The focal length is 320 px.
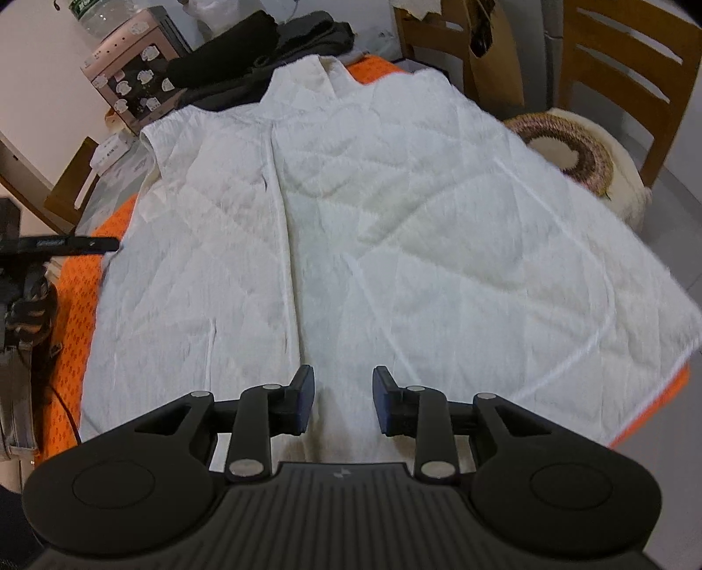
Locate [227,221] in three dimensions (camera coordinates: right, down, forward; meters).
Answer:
(-0.122, -0.079, 0.332)

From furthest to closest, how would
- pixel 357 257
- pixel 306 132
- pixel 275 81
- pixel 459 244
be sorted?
1. pixel 275 81
2. pixel 306 132
3. pixel 357 257
4. pixel 459 244

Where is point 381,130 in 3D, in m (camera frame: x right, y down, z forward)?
(0.037, -0.149, 0.269)

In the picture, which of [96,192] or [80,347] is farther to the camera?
[96,192]

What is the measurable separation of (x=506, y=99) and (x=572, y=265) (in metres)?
0.874

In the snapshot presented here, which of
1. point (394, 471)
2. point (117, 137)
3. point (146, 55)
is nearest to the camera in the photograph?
point (394, 471)

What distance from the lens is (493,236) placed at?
0.201 meters

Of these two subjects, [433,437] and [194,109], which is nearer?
[433,437]

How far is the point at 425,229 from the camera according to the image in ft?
0.751

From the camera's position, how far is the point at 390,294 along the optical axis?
0.727ft

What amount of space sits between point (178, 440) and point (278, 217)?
0.830ft

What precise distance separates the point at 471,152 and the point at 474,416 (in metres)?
0.219

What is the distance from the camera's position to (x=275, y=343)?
24.1 cm

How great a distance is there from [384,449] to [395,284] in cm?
11.1

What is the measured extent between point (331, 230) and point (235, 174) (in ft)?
0.513

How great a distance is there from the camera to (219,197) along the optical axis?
352mm

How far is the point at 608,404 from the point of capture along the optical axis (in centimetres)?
12.7

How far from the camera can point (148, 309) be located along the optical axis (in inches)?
12.38

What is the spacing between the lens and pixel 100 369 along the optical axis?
1.011ft

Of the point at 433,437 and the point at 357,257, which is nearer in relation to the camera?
the point at 433,437

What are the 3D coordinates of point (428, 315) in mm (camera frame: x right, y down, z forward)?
(55, 13, 203)

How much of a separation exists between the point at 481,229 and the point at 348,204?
0.374ft

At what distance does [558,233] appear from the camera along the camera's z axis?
0.182 m
